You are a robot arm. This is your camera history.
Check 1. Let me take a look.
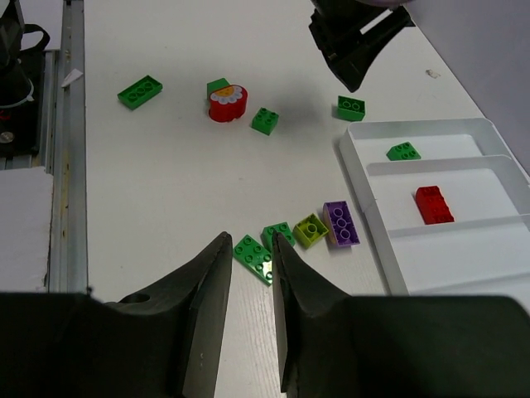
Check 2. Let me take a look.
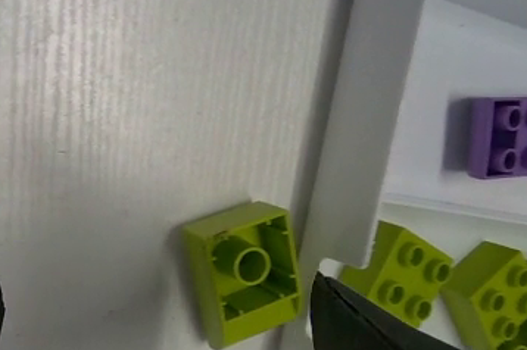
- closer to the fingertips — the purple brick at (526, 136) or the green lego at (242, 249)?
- the green lego
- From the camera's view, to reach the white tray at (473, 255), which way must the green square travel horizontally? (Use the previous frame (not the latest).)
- right
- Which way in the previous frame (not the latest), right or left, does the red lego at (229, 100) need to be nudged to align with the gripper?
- right
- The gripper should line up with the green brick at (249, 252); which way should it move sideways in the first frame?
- left
